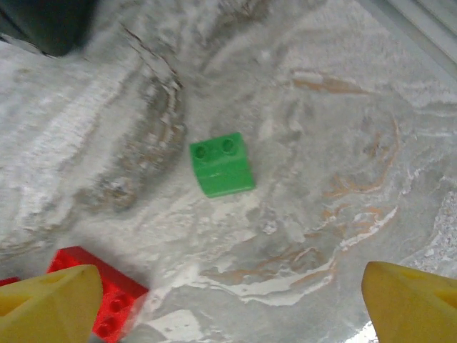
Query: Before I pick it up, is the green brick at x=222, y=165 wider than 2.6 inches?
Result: No
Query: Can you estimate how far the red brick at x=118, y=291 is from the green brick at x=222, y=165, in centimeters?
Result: 10.1
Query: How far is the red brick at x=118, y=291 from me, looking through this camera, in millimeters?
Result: 170
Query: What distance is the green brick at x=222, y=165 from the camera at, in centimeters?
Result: 16.0
